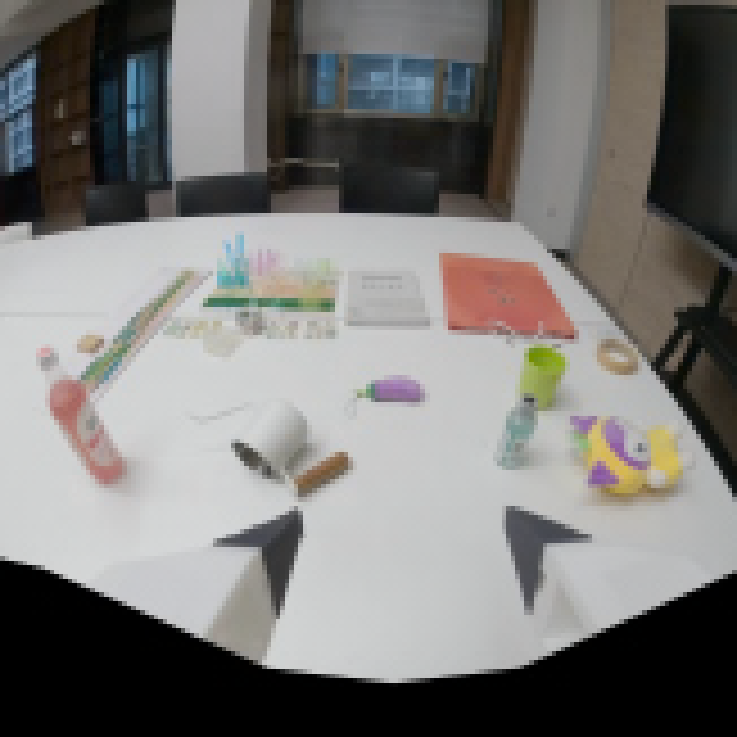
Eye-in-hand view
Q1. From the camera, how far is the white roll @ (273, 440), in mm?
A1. 486 millimetres.

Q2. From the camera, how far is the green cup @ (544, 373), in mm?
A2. 578 millimetres.

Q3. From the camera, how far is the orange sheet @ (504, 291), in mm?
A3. 923 millimetres.

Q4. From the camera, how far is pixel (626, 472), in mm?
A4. 439 millimetres.

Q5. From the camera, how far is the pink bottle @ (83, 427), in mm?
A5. 410 millimetres.

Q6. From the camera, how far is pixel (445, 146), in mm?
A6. 4311 millimetres.

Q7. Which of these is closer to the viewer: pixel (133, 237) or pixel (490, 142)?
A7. Pixel (133, 237).

